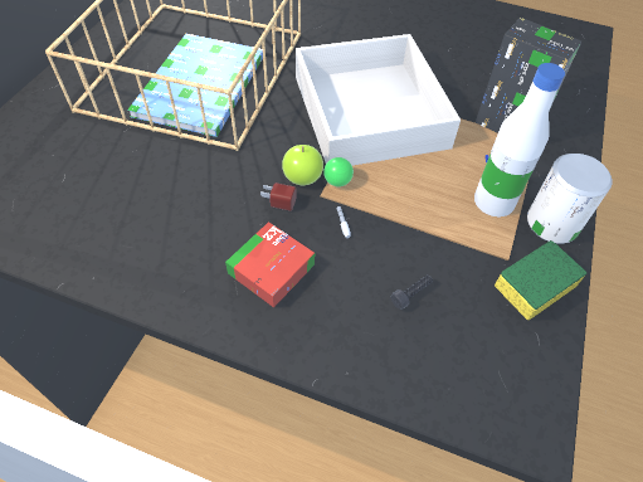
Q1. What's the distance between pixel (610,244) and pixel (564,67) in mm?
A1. Approx. 1358 millimeters

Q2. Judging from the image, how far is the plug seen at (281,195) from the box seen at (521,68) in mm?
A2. Approx. 392 millimeters

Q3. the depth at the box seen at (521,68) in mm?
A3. Approx. 766 millimeters

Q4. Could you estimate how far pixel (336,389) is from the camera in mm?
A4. Approx. 625 millimeters

